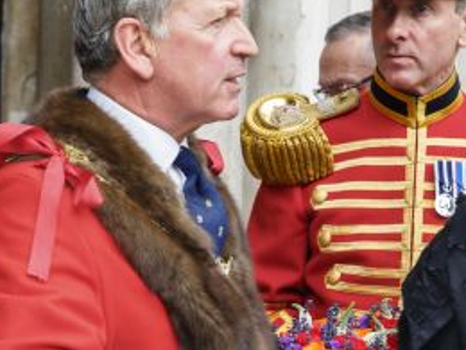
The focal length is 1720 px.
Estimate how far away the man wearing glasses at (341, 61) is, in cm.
505.1
